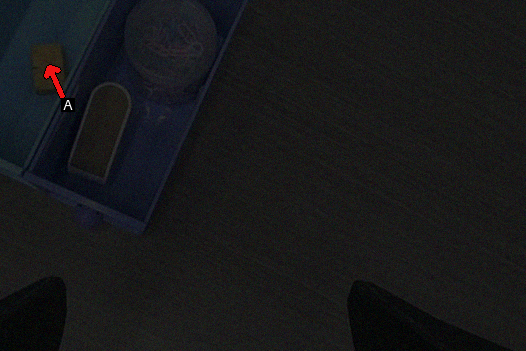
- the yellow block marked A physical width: 2 cm
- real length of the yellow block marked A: 3 cm
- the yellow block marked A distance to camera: 34 cm
